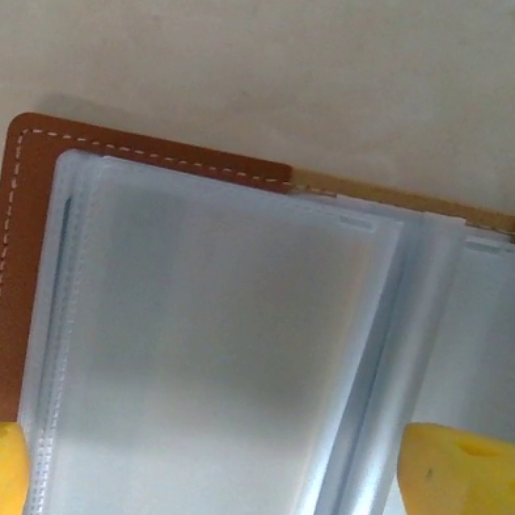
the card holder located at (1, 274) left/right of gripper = Left
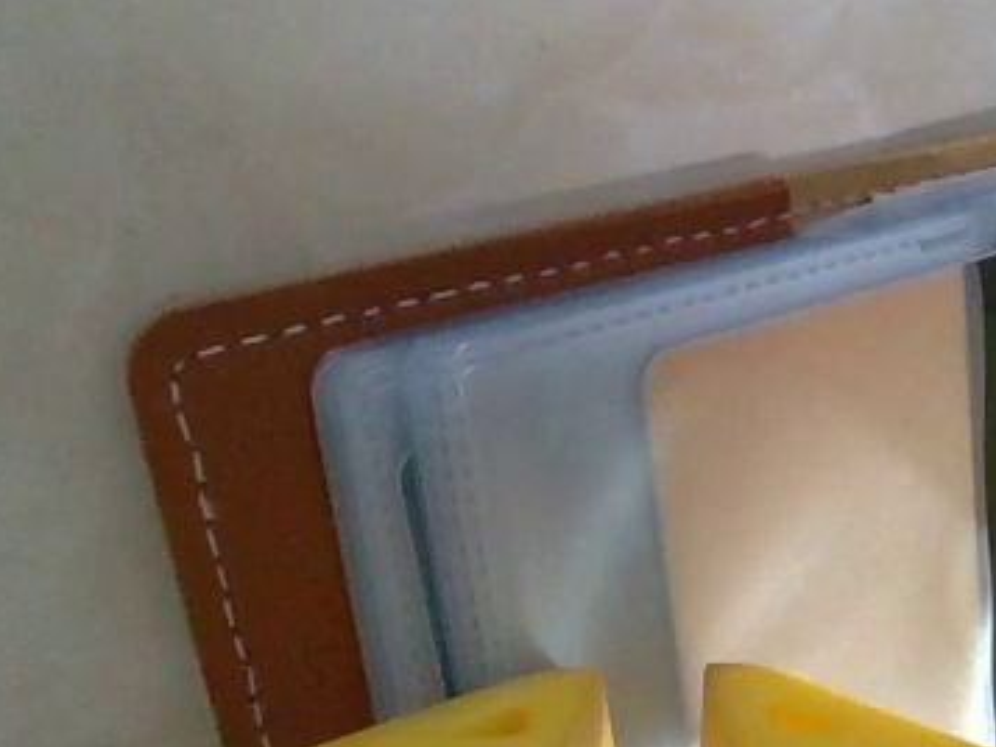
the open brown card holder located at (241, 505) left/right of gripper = Left
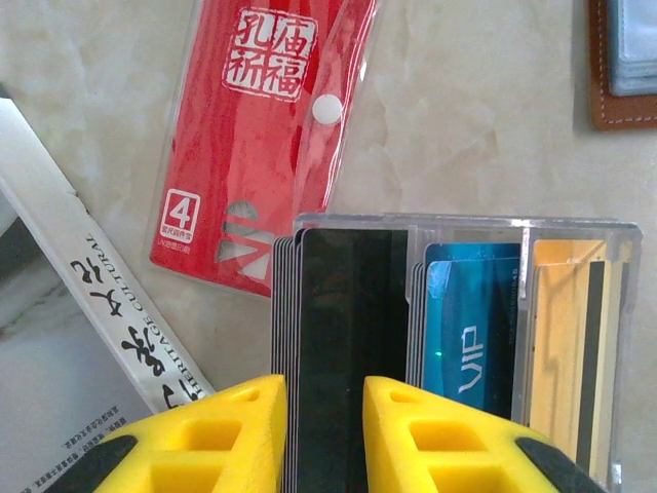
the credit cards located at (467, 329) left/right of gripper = Right
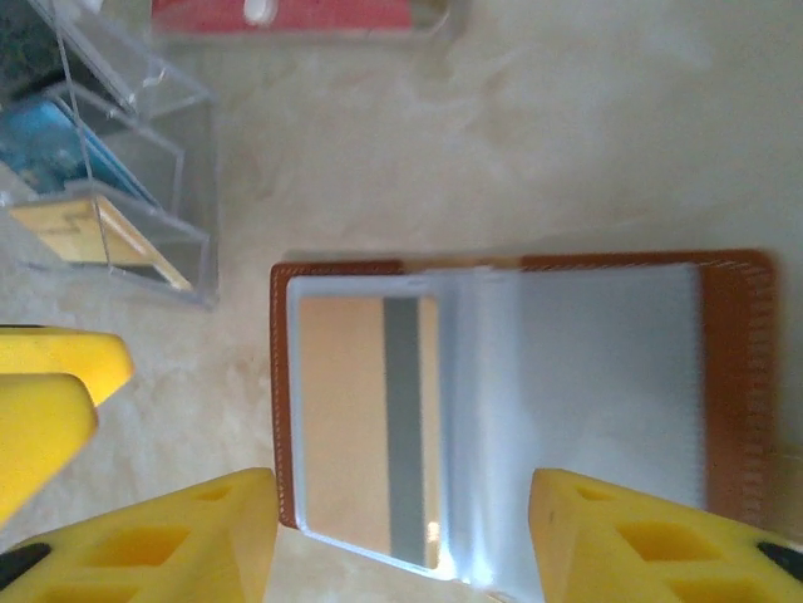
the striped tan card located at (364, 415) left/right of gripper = Left
